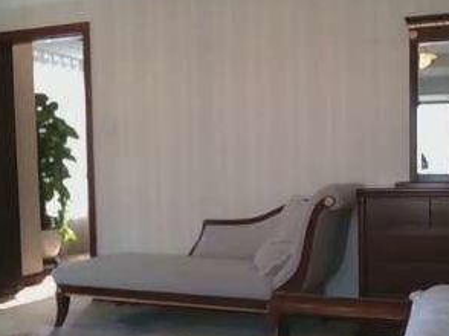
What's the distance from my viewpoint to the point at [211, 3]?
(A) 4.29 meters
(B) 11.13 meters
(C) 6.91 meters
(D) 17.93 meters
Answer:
A
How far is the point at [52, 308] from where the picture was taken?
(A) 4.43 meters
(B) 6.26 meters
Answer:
A
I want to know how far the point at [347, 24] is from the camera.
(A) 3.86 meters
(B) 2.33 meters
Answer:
A
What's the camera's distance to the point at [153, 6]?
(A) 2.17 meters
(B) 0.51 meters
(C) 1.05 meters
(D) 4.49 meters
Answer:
D
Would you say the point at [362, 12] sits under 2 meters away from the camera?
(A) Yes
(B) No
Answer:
B
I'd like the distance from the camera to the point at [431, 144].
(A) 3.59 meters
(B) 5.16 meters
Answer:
A
